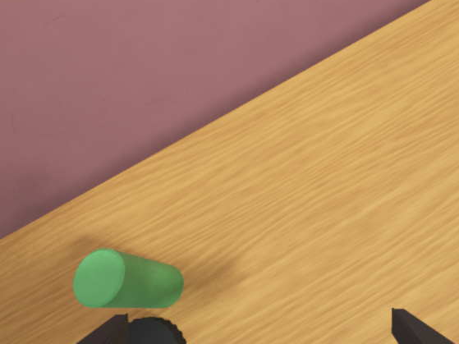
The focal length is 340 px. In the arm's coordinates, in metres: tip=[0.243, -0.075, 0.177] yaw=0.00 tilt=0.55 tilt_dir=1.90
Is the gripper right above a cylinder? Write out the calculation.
Cylinder: pixel (126, 281)
Going straight down, the gripper lands at: (293, 316)
Error right in the picture ≈ -0.070 m
Error up in the picture ≈ 0.017 m
Picture right, in the arm's axes = (cos(yaw), sin(yaw)) = (cos(0.00), sin(0.00)) = (1.000, 0.000)
Picture up, in the arm's axes = (-sin(yaw), cos(yaw)) = (0.000, 1.000)
Move = error right * picture right + error up * picture up = -0.070 * (1.000, 0.000) + 0.017 * (0.000, 1.000) = (-0.070, 0.017) m
Target = tip + move = (0.243, -0.075) + (-0.070, 0.017) = (0.173, -0.058) m
Length of the move = sqrt((-0.070)^2 + 0.017^2) = 0.072 m
Lined up (within 0.02 m)? 0.072 >= 0.02, so no
